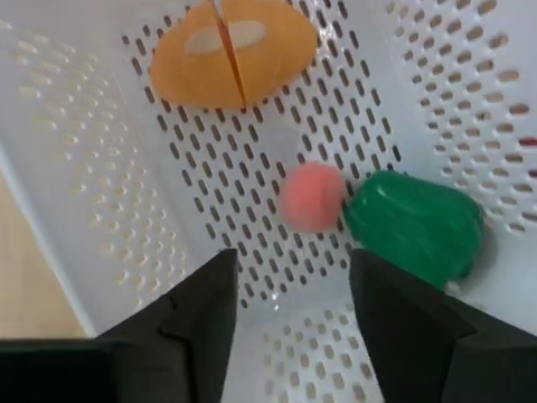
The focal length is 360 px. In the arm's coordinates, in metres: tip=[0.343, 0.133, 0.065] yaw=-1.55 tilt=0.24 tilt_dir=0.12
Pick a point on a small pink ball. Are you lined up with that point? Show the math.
Small pink ball: pixel (312, 196)
Going straight down, the gripper lands at: (293, 232)
Offset right in the picture ≈ 0.008 m
Offset up in the picture ≈ 0.018 m
Picture right, in the arm's axes = (cos(yaw), sin(yaw)) = (cos(-1.55), sin(-1.55)) = (0.021, -1.000)
Picture up, in the arm's axes = (-sin(yaw), cos(yaw)) = (1.000, 0.021)
Move = offset right * picture right + offset up * picture up = 0.008 * (0.021, -1.000) + 0.018 * (1.000, 0.021) = (0.018, -0.008) m
Target = tip + move = (0.343, 0.133) + (0.018, -0.008) = (0.361, 0.125) m
Length of the move = sqrt(0.018^2 + (-0.008)^2) = 0.01970 m
Lined up (within 0.02 m)? 0.01970 < 0.02, so yes
